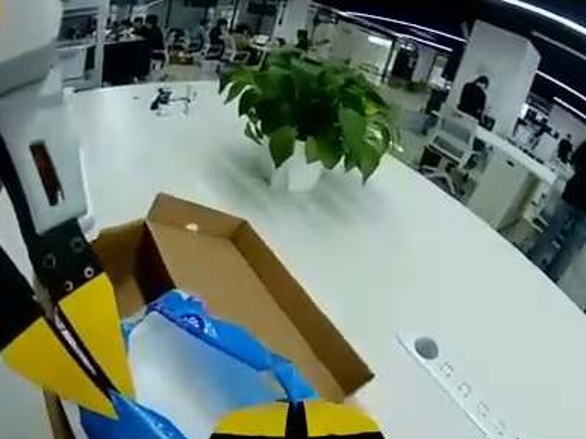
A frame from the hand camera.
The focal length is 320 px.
Would you say the surface at <489, 196> sits under 5 m away from the camera? Reply YES or NO.
Answer: YES
hey which is further back, the surface at <498, 143> or the surface at <382, 70>
Answer: the surface at <382, 70>
Is the surface at <415, 129> at less than 3 m from the camera? Reply YES or NO.
Answer: NO
Along the camera's viewing axis, how much farther is the surface at <512, 74> than the surface at <73, 67>? In m, please.
Answer: 2.28 m
